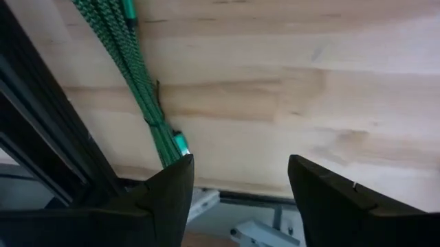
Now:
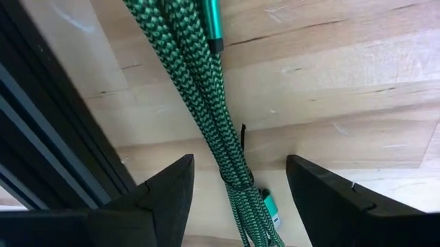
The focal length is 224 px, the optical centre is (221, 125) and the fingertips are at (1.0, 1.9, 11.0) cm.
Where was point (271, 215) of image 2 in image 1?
[182, 149]
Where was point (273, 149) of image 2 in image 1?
[180, 100]
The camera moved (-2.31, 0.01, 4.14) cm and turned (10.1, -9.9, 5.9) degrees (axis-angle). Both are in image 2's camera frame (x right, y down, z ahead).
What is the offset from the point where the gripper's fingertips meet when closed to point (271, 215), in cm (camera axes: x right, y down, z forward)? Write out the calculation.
Same point in image 1: (182, 149)
Lens distortion: small
Corrected for the turn = (182, 149) rotated by (-10.1, 9.9, -5.9) degrees = (225, 192)
Shift in x = 225 - 271 = -46 px
Pixels from centre = 225 - 221 = 4 px
Depth = (focal length * move right - pixels from centre * move ahead) / shift = (224 * (-2.31) - 4 * 4.14) / (-46) = (-517.44 - 16.56) / (-46) = -534 / (-46) = 11.6 cm
Right of the camera = (x - centre x) * depth / focal length = (271 - 221) * 11.6 / 224 = 2.6 cm
Down from the camera = (y - centre y) * depth / focal length = (215 - 125) * 11.6 / 224 = 4.7 cm
From the fingertips = (right, down, depth) - fingertips = (2.6, 4.7, 11.6) - (1.0, 1.9, 11.0) = (1.6, 2.8, 0.6) cm
Would closing now pinch that exact spot? no
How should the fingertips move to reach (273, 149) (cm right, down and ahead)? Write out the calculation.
Same point in image 1: (180, 100)
Lens distortion: small
Corrected for the turn = (180, 100) rotated by (-10.1, 9.9, -5.9) degrees = (219, 142)
Shift in x = 219 - 273 = -54 px
Pixels from centre = 219 - 221 = -2 px
Depth = (focal length * move right - pixels from centre * move ahead) / shift = (224 * (-2.31) - (-2) * 4.14) / (-54) = (-517.44 - (-8.28)) / (-54) = -509.16 / (-54) = 9.4 cm
Right of the camera = (x - centre x) * depth / focal length = (273 - 221) * 9.4 / 224 = 2.2 cm
Down from the camera = (y - centre y) * depth / focal length = (149 - 125) * 9.4 / 224 = 1.0 cm
From the fingertips = (right, down, depth) - fingertips = (2.2, 1.0, 9.4) - (1.0, 1.9, 11.0) = (1.2, -0.9, -1.6) cm
Would closing now pinch that exact spot? maybe
